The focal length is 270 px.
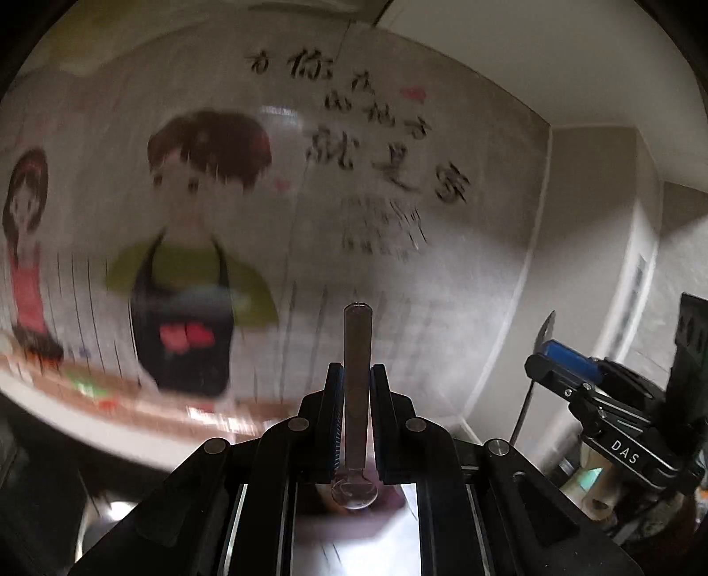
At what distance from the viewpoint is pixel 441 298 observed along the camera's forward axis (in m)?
0.404

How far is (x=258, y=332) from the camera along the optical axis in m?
0.350

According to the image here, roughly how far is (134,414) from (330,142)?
0.531 m

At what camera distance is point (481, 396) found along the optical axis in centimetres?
49.7

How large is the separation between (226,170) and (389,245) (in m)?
0.228

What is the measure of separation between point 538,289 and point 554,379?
0.331 meters

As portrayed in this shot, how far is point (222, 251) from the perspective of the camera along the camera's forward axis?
303 millimetres

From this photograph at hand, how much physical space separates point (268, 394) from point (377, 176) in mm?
348

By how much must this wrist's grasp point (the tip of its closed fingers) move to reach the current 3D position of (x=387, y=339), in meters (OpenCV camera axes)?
(0.049, 0.025, 0.273)

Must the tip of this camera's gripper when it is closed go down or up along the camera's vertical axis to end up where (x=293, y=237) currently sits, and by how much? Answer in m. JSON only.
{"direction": "up", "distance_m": 0.110}

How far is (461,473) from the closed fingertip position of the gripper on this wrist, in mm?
81

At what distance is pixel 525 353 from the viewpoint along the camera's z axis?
0.411 metres

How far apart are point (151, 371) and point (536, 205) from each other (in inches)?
27.89

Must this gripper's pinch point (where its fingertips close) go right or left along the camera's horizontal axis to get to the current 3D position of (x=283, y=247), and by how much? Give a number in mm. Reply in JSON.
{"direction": "left", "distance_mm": 87}

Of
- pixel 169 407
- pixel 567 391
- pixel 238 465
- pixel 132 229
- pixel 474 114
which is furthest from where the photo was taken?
pixel 169 407

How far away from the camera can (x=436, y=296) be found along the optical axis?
1.312ft

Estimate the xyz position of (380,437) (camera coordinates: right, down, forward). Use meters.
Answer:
(0.008, 0.043, 0.077)

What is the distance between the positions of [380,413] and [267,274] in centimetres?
27.7

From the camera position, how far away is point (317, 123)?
275 mm

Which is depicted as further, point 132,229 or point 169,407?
point 169,407

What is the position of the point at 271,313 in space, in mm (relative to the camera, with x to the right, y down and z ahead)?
(-110, 17, 345)

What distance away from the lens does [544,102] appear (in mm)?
290

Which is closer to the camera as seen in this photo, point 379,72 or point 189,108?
point 189,108

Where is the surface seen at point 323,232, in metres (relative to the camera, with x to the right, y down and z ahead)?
(-0.039, -0.083, 0.326)

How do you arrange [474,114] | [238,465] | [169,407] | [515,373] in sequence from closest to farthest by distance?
[238,465] → [474,114] → [169,407] → [515,373]

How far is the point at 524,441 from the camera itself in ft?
1.189
